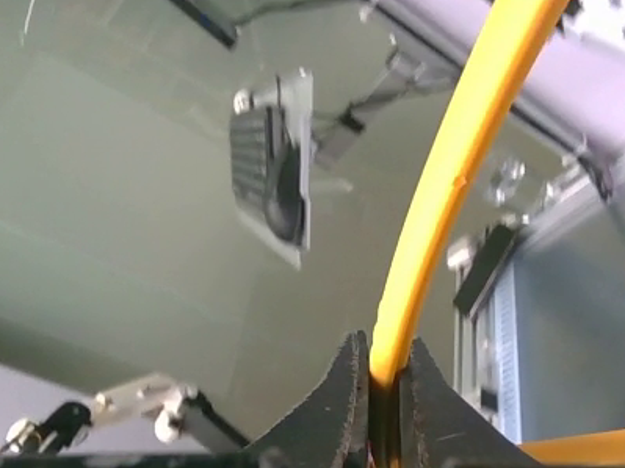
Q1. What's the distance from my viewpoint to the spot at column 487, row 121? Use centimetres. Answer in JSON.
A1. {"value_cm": 8.1}

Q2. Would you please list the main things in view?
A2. Gripper fingers, yellow tube, keyboard, mouse, metal frame

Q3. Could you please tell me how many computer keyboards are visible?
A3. There is one keyboard visible.

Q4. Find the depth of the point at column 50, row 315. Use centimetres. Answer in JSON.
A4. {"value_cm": 153.4}

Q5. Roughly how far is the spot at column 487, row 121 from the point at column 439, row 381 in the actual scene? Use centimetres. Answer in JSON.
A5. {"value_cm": 5.0}

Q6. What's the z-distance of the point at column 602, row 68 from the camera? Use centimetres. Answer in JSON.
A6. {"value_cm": 68.1}

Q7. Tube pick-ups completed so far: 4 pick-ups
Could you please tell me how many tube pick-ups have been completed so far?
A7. 4 pick-ups

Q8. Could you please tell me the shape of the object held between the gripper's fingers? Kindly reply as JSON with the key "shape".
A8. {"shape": "long, thin and curved"}

